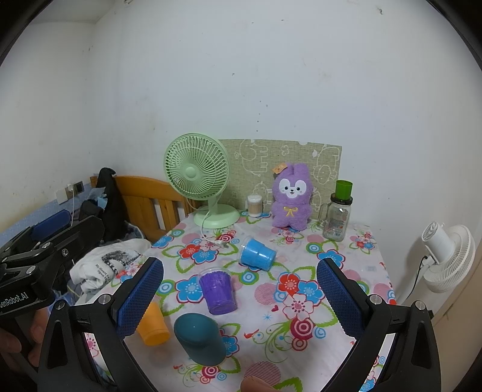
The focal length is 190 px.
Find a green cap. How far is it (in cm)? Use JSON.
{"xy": [344, 190], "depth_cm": 47.1}
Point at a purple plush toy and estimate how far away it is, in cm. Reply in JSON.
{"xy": [291, 197], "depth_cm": 58.0}
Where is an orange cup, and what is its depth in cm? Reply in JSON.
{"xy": [152, 326], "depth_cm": 24.0}
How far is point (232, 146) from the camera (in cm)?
67.9
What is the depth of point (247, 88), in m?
0.564
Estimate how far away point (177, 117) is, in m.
0.690
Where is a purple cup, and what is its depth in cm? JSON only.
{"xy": [218, 291], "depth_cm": 31.9}
